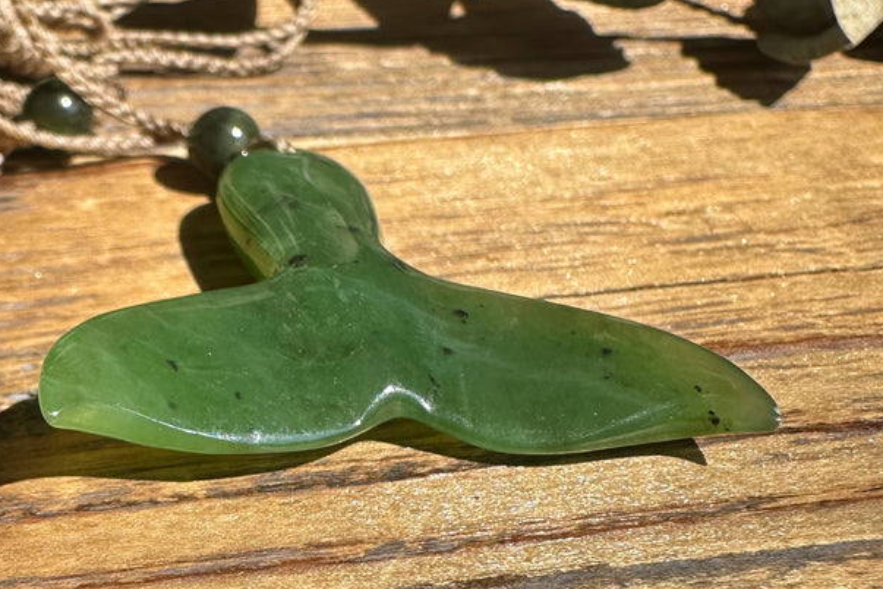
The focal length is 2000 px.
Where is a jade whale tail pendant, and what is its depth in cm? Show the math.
Position in the image: (372, 347)
Opposite edges: (73, 330), (770, 400)
Apparent span = sqrt((770 - 73)^2 + (400 - 330)^2) = 701 px
Actual span ≈ 4.7 cm
Depth = focal length * actual span / apparent span = 2000 * 4.7 / 701 = 13.4 cm
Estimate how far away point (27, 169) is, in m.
0.163
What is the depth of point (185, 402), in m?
0.129
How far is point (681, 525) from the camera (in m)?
0.128
